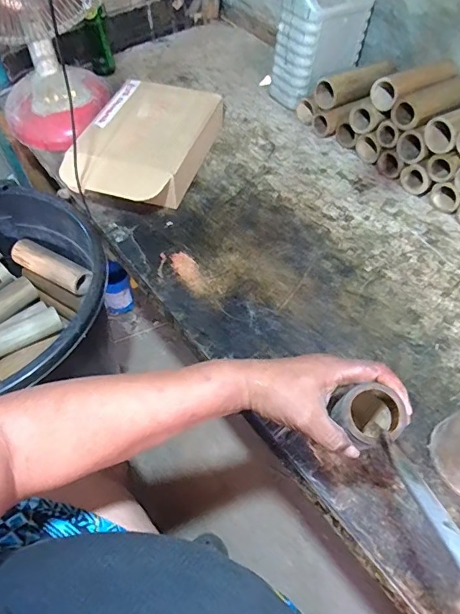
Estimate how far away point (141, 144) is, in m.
0.807
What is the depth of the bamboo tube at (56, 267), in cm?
89.2
